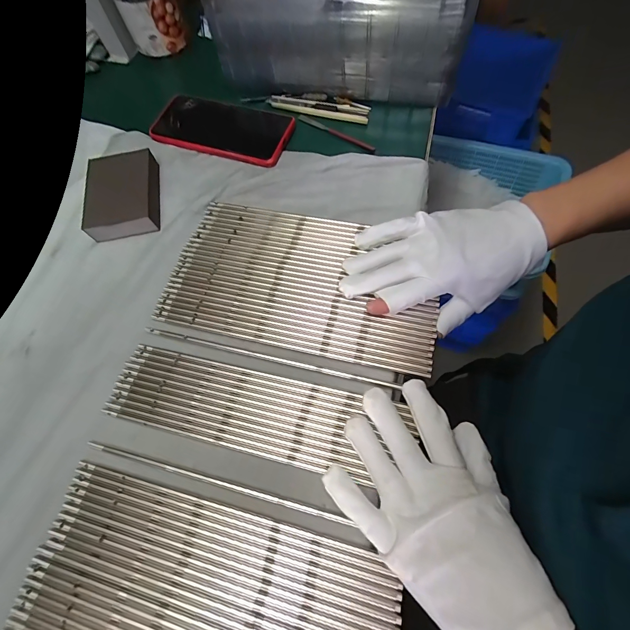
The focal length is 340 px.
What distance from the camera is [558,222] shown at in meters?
0.283

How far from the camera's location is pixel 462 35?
1.079 feet

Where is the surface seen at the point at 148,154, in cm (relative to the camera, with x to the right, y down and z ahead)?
(-18.2, -17.5, 37.2)

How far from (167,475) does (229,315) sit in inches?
5.48

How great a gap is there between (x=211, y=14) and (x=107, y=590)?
529mm

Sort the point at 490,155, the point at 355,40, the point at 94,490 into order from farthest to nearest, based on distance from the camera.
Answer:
the point at 490,155, the point at 355,40, the point at 94,490

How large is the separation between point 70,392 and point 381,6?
476mm

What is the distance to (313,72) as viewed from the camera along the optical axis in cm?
39.4

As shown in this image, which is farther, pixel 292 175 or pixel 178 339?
pixel 292 175

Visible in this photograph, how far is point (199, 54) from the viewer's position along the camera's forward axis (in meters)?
0.462

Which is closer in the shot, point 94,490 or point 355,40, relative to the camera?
point 94,490

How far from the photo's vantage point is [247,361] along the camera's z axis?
11.72 inches

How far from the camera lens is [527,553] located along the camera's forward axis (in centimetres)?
20.6

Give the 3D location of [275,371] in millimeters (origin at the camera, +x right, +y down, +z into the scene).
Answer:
(-34, 49, 293)

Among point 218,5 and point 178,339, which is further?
point 218,5

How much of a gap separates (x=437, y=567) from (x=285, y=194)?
336mm

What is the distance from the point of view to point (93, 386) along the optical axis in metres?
0.296

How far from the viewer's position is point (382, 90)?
40.0 centimetres

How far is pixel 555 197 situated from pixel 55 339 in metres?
0.461

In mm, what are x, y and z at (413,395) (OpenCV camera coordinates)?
(76, 62, 264)

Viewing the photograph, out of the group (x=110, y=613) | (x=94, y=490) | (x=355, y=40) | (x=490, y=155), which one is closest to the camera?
(x=110, y=613)

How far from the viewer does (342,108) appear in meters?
0.406

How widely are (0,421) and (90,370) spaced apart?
8.2 centimetres
